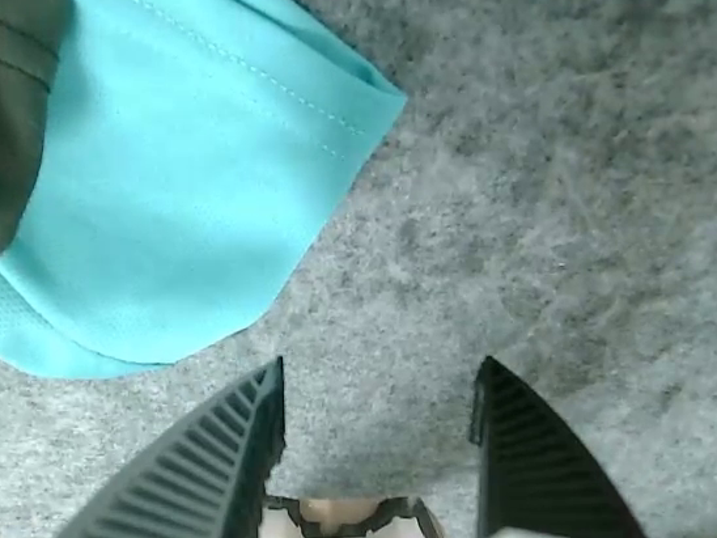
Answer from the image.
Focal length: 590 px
far object point (192, 436) vs point (595, 333): Point (595, 333)
point (560, 522) z-depth: 8.1 cm
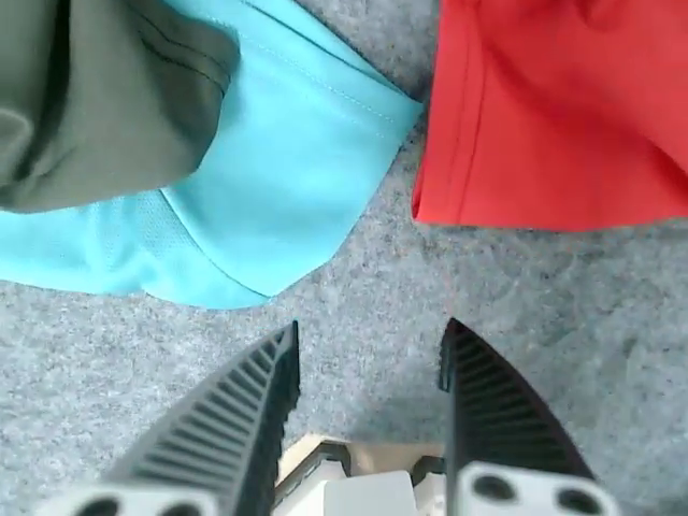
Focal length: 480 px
far object point (386, 33) vs point (77, 70): Point (386, 33)
point (134, 264) z-depth: 18.2 cm
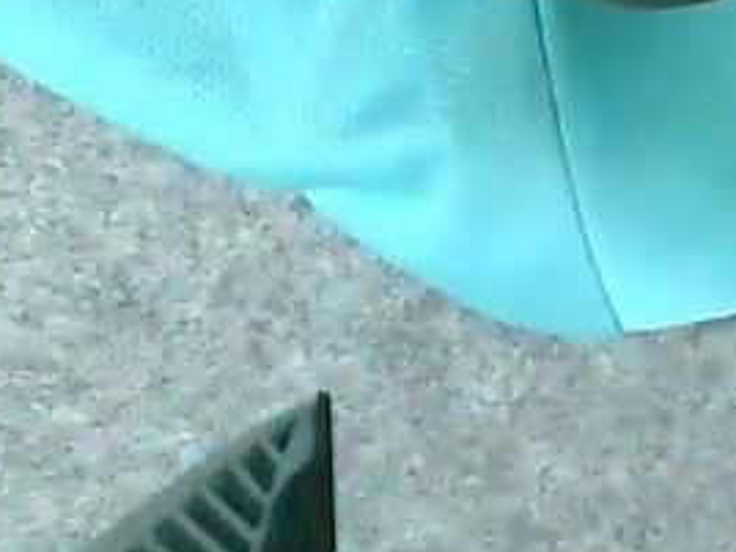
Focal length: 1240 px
far object point (665, 146) vs point (245, 226): Point (245, 226)
point (232, 127) z-depth: 17.3 cm
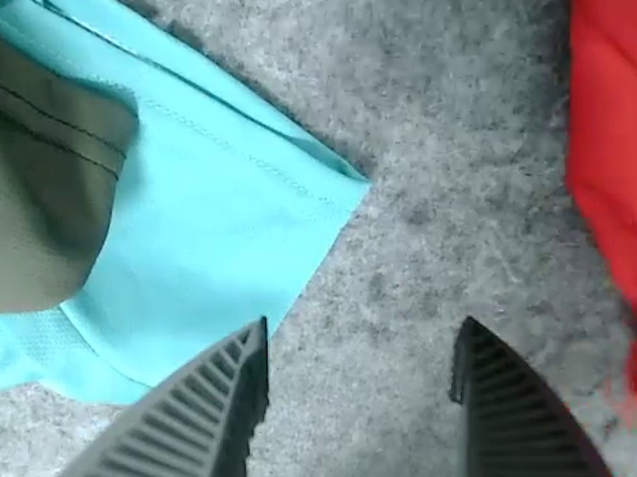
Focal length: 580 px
far object point (246, 230) vs point (32, 39): Point (246, 230)
point (3, 397) z-depth: 21.8 cm
